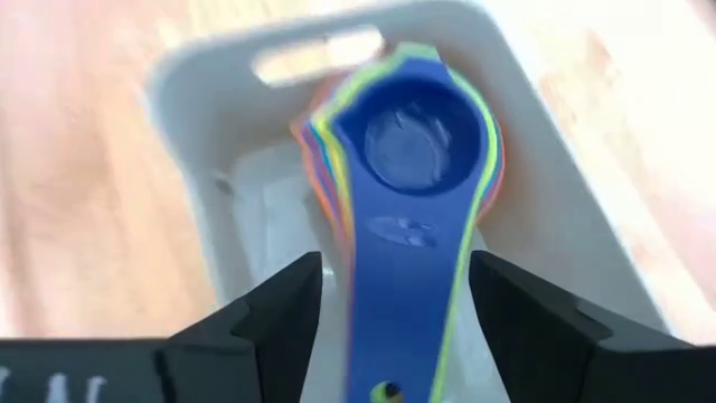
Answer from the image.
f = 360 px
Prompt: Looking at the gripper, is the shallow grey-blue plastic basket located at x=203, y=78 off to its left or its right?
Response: Left.

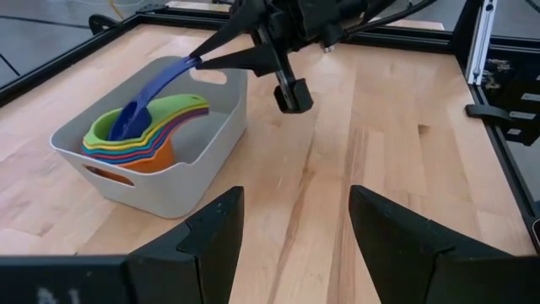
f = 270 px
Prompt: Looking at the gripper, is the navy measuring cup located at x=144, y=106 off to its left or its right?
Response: Left.

